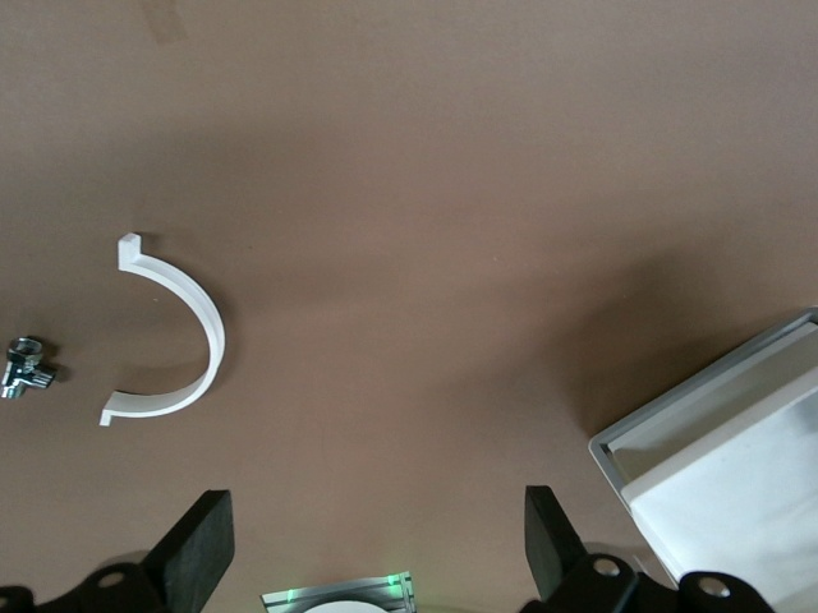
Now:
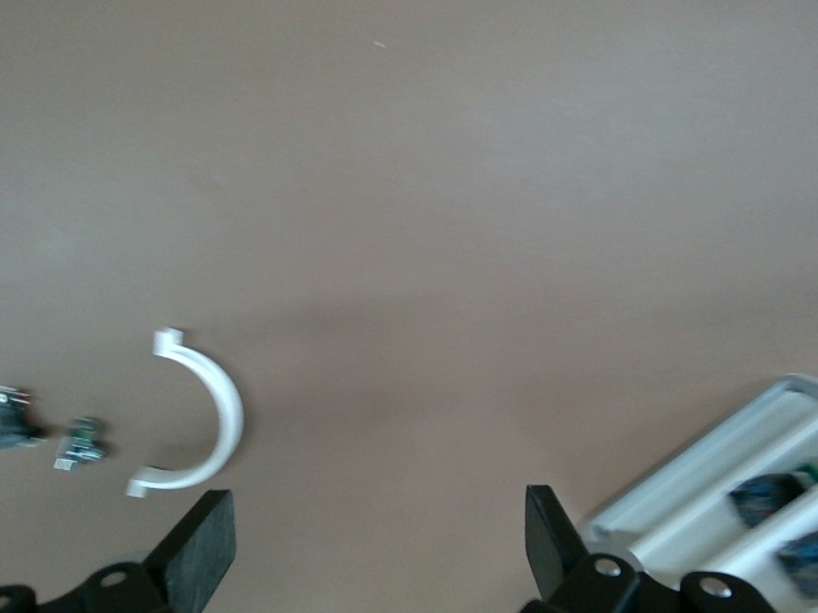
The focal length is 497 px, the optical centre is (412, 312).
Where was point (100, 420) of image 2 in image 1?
[47, 341]
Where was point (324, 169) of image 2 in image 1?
[334, 22]
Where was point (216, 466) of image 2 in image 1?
[200, 391]
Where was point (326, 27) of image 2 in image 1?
out of view
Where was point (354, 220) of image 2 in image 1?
[373, 100]
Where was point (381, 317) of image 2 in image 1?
[399, 226]
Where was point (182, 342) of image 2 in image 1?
[142, 251]
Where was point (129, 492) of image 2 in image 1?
[98, 421]
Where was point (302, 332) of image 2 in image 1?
[301, 242]
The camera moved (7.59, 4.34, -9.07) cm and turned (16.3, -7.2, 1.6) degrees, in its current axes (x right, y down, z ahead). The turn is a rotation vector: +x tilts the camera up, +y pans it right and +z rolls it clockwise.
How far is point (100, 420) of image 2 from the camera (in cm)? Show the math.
Same point in image 1: (47, 341)
Lens distortion: small
With the camera's turn undone = (47, 341) rotated by (-16.3, 7.2, -1.6) degrees = (121, 490)
Disparity in y = 490 - 420 = 70 px
Pixels from centre = 490 - 312 = 178 px
Depth = (focal length × move down - pixels from centre × move ahead) / disparity = (497 × 4.34 - 178 × (-9.07)) / 70 = (2156.98 - (-1614.46)) / 70 = 3771.44 / 70 = 53.9 cm
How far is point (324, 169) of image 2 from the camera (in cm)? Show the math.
Same point in image 1: (334, 22)
Lens distortion: small
With the camera's turn undone = (334, 22) rotated by (-16.3, 7.2, -1.6) degrees = (397, 192)
Disparity in x = 397 - 324 = 73 px
Pixels from centre = 397 - 412 = -15 px
Depth = (focal length × move right - pixels from centre × move ahead) / disparity = (497 × 7.59 - (-15) × (-9.07)) / 73 = (3772.23 - 136.05) / 73 = 3636.18 / 73 = 49.8 cm
